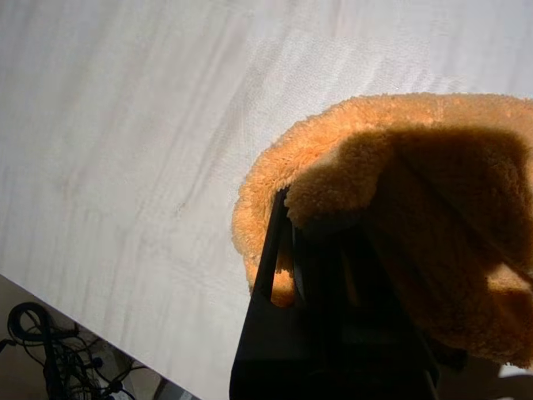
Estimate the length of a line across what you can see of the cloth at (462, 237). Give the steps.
Real size ≈ 9.4 cm
Edges: (431, 338), (507, 96)
Apparent size = sqrt((507 - 431)^2 + (338 - 96)^2) = 254 px
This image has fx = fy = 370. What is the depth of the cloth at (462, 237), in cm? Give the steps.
Depth = focal length * real size / apparent size = 370 * 9.4 / 254 = 13.7 cm
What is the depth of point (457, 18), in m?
0.161
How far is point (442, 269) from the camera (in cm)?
13.9
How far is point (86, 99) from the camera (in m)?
0.217
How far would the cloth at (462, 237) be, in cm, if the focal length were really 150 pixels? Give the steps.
Depth = focal length * real size / apparent size = 150 * 9.4 / 254 = 5.6 cm
